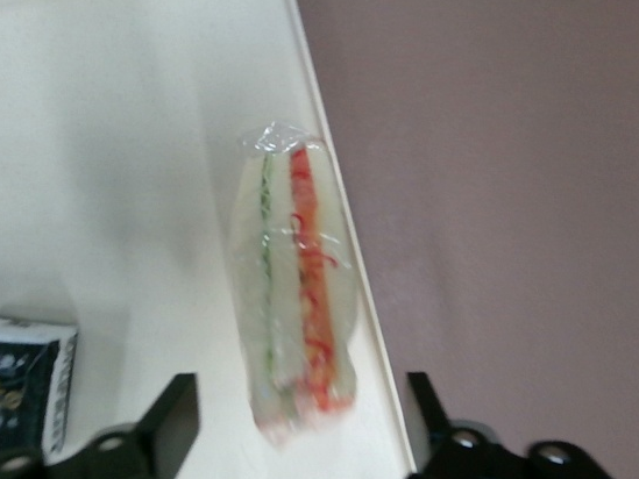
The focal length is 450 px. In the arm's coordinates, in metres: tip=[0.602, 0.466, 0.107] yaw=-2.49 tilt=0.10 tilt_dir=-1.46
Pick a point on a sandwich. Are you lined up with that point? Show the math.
Sandwich: at (293, 288)
Where the gripper would land: (306, 359)
Error right in the image ~ -0.005 m
Error up in the image ~ 0.026 m
Image right, in the arm's axes = (cos(yaw), sin(yaw)) = (cos(-2.49), sin(-2.49)) = (-0.795, -0.606)
Image up, in the arm's axes = (-sin(yaw), cos(yaw)) = (0.606, -0.795)
Move = error right * image right + error up * image up = -0.005 * (-0.795, -0.606) + 0.026 * (0.606, -0.795) = (0.020, -0.018) m
Target = tip + move = (0.602, 0.466) + (0.020, -0.018) = (0.622, 0.448) m
Distance to move = sqrt(0.020**2 + (-0.018)**2) = 0.027 m
Lined up (within 0.02 m)? 0.027 >= 0.02, so no
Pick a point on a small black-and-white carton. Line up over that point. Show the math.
Small black-and-white carton: at (14, 387)
Where the gripper would land: (306, 359)
Error right in the image ~ -0.149 m
Error up in the image ~ -0.026 m
Image right, in the arm's axes = (cos(yaw), sin(yaw)) = (cos(-2.49), sin(-2.49)) = (-0.795, -0.606)
Image up, in the arm's axes = (-sin(yaw), cos(yaw)) = (0.606, -0.795)
Move = error right * image right + error up * image up = -0.149 * (-0.795, -0.606) + (-0.026) * (0.606, -0.795) = (0.103, 0.111) m
Target = tip + move = (0.602, 0.466) + (0.103, 0.111) = (0.705, 0.577) m
Distance to move = sqrt(0.103**2 + 0.111**2) = 0.151 m
Already lined up (within 0.02 m)? 0.151 >= 0.02, so no
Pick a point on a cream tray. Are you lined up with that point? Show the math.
Cream tray: at (108, 126)
Where the gripper would land: (306, 359)
Error right in the image ~ -0.110 m
Error up in the image ~ 0.110 m
Image right, in the arm's axes = (cos(yaw), sin(yaw)) = (cos(-2.49), sin(-2.49)) = (-0.795, -0.606)
Image up, in the arm's axes = (-sin(yaw), cos(yaw)) = (0.606, -0.795)
Move = error right * image right + error up * image up = -0.110 * (-0.795, -0.606) + 0.110 * (0.606, -0.795) = (0.154, -0.021) m
Target = tip + move = (0.602, 0.466) + (0.154, -0.021) = (0.756, 0.445) m
Distance to move = sqrt(0.154**2 + (-0.021)**2) = 0.155 m
Lined up (within 0.02 m)? 0.155 >= 0.02, so no
